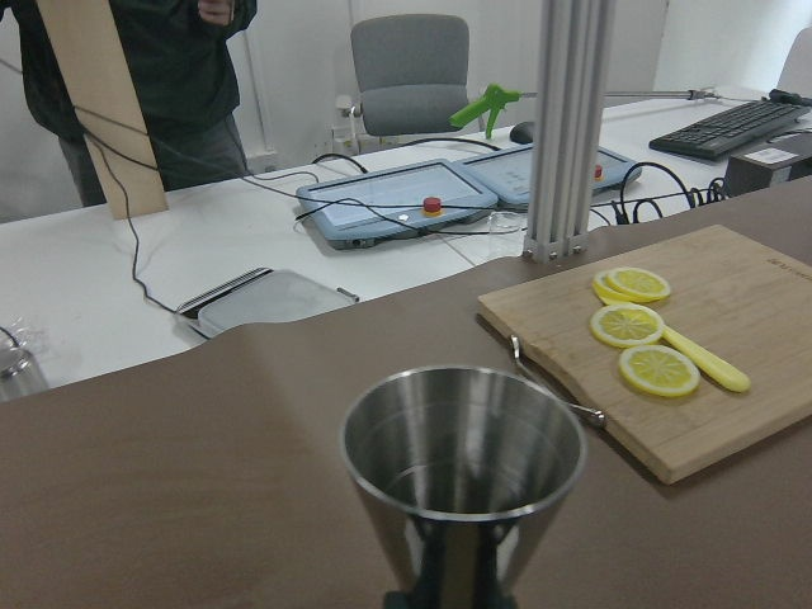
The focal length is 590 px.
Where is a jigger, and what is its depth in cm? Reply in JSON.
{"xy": [463, 457], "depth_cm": 18.5}
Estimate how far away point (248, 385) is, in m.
0.490
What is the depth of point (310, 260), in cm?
88.3
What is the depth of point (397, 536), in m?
0.147
